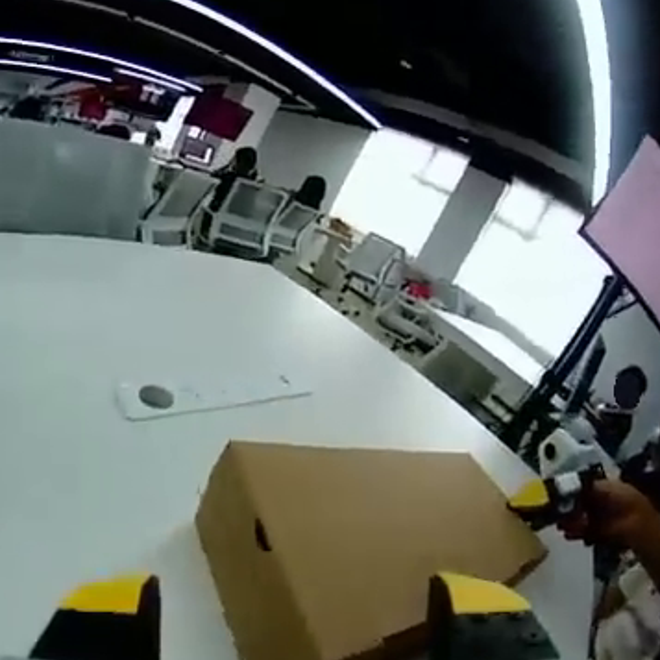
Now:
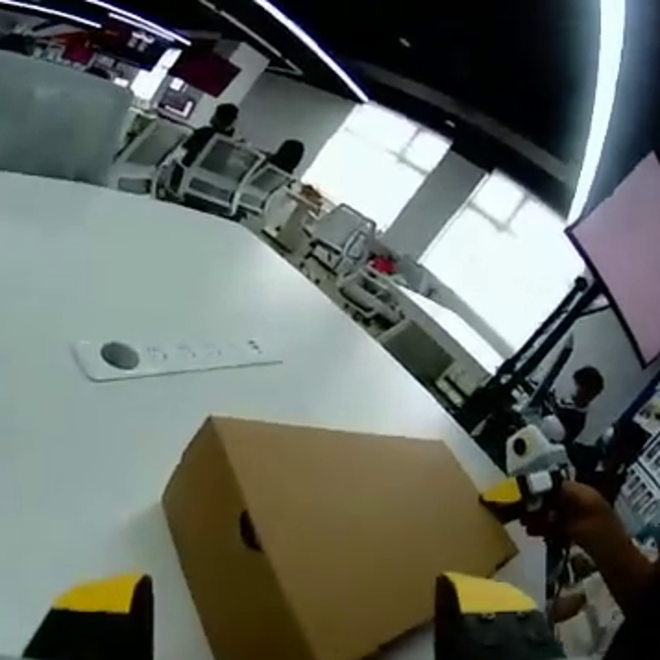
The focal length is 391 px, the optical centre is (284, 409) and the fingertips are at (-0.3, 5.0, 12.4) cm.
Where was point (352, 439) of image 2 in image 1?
[373, 455]
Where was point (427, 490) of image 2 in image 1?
[452, 501]
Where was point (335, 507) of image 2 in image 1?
[349, 518]
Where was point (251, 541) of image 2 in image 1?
[268, 553]
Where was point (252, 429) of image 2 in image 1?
[272, 451]
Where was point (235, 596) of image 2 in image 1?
[256, 604]
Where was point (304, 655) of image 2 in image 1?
[313, 655]
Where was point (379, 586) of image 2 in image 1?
[392, 590]
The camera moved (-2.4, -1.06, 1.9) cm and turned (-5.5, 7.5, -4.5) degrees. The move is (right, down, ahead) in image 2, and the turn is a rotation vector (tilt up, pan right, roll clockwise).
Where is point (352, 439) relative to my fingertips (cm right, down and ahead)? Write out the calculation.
Same point in image 1: (373, 455)
Lens distortion: small
Corrected for the turn = (373, 455) rotated by (5.5, -7.5, 4.5) degrees = (318, 421)
Disparity in x = 318 − 352 = -34 px
Pixels from centre = 318 − 284 = 34 px
Depth = (focal length × move right − pixels from centre × move ahead) ÷ disparity = (391 × (-2.4) − 34 × 1.9) ÷ (-34) = (-938.4 − 64.6) ÷ (-34) = -1003 ÷ (-34) = 29.5 cm
Right of the camera = (x − centre x) × depth ÷ focal length = (352 − 284) × 29.5 ÷ 391 = 5.1 cm
Down from the camera = (y − centre y) × depth ÷ focal length = (439 − 409) × 29.5 ÷ 391 = 2.3 cm
Offset = (right, down, depth) − fingertips = (5.1, 2.3, 29.5) − (-0.3, 5.0, 12.4) = (5.4, -2.7, 17.1) cm
Between the fingers? no
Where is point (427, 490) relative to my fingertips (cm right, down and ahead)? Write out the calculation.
Same point in image 1: (452, 501)
Lens distortion: too large to triangulate
Depth by eye ≈ 30.1 cm
Right of the camera ≈ 11.7 cm
Down from the camera ≈ 6.7 cm
Offset = (right, down, depth) − fingertips = (11.7, 6.7, 30.1) − (-0.3, 5.0, 12.4) = (12.0, 1.7, 17.7) cm
Between the fingers? no
